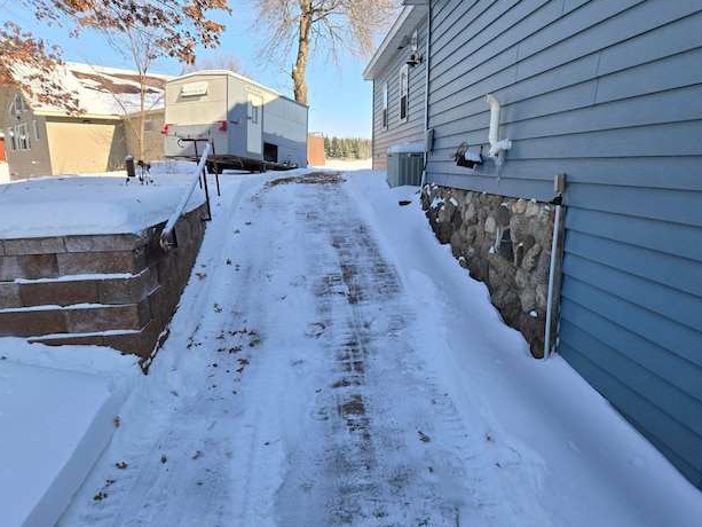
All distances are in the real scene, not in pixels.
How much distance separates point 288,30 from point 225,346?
1795 cm

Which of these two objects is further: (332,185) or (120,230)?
(332,185)

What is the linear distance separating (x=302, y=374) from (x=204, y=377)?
75 centimetres

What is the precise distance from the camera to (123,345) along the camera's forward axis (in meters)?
2.98

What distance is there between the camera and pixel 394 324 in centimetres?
388

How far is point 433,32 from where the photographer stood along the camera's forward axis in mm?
6758

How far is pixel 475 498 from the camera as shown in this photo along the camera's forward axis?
86.6 inches

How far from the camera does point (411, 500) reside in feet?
7.23

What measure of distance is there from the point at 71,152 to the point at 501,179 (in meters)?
22.3

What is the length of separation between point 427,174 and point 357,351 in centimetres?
414

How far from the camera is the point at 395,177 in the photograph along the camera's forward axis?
25.0 ft

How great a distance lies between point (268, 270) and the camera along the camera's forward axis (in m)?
4.87

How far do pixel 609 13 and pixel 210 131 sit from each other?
10516mm

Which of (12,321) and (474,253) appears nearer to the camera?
(12,321)

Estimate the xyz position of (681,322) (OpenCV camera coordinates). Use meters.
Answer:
(1.65, 0.29, 2.14)

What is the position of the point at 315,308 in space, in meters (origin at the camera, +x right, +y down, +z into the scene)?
(-0.34, 0.43, 4.13)

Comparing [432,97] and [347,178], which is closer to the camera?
[432,97]

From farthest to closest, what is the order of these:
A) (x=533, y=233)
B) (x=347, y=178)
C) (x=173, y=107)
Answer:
(x=173, y=107) → (x=347, y=178) → (x=533, y=233)

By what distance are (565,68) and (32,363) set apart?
4166 millimetres

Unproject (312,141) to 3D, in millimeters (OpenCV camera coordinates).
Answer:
(-2775, -8705, 30826)

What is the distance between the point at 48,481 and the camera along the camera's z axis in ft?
6.48

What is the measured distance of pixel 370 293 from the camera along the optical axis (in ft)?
14.5

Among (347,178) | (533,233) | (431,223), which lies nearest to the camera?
(533,233)
